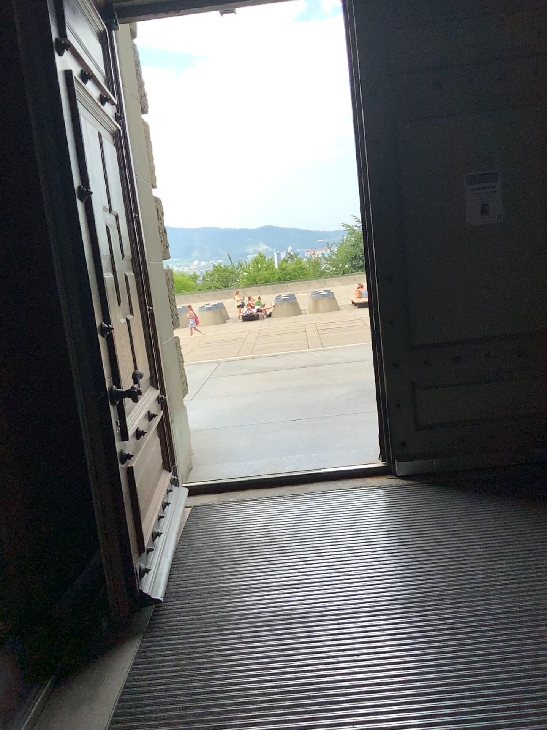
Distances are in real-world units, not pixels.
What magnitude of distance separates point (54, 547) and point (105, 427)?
0.90m

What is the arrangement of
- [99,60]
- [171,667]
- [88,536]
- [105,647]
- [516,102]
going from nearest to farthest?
[171,667] < [105,647] < [99,60] < [88,536] < [516,102]

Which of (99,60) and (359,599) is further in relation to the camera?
(99,60)

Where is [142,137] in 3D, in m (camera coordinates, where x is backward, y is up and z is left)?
(-3.98, 1.48, 0.87)

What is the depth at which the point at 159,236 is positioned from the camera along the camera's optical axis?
4102 millimetres

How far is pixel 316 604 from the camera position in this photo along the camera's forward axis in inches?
98.7

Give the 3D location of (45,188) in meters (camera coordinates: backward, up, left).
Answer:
(-2.19, 0.63, 0.82)

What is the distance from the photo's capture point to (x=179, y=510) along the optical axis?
3.59 meters

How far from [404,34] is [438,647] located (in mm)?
3101

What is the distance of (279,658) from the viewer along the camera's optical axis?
86.5 inches

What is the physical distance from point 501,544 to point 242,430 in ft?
8.30

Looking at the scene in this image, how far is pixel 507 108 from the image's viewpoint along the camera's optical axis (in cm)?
344

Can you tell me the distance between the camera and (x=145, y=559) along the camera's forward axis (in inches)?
106

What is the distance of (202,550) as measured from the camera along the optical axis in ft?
10.2

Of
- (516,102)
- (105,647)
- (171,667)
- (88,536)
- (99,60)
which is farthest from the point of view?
(516,102)

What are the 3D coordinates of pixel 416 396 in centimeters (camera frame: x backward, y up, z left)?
(-374, -21, -87)

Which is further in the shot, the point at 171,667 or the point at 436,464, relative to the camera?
the point at 436,464

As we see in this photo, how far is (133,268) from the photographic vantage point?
3.41 meters

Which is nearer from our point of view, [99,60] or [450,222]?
[99,60]

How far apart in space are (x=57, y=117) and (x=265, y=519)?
225 centimetres

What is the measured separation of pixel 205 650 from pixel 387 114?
290cm

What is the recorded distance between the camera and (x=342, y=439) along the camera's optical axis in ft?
14.7

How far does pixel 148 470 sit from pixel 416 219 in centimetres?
208
